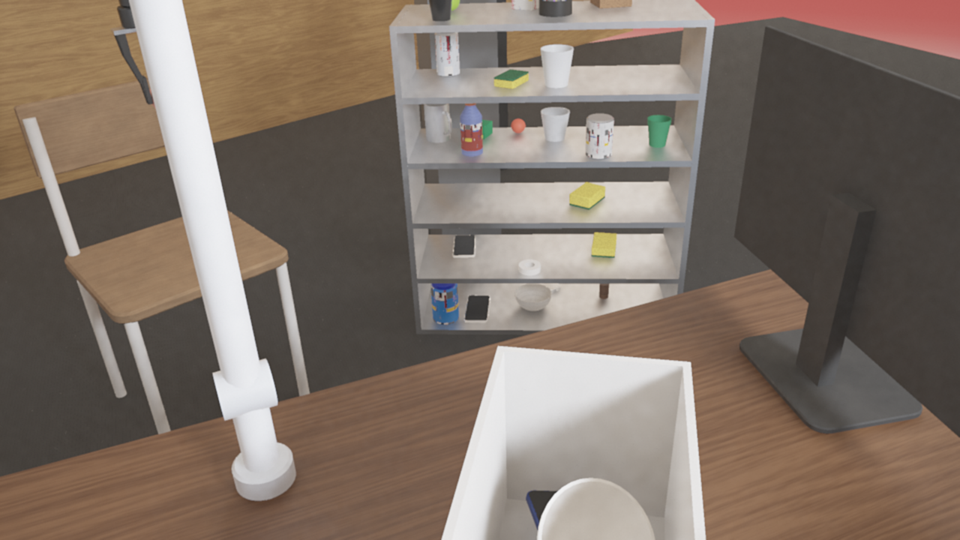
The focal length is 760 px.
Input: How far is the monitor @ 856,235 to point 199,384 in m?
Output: 1.839 m
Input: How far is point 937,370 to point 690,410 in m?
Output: 0.367 m
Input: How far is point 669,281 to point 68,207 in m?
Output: 2.650 m
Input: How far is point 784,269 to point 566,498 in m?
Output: 0.609 m
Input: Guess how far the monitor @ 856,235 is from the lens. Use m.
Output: 0.947 m
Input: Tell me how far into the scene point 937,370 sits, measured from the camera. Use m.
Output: 0.871 m
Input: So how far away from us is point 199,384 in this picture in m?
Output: 2.205 m
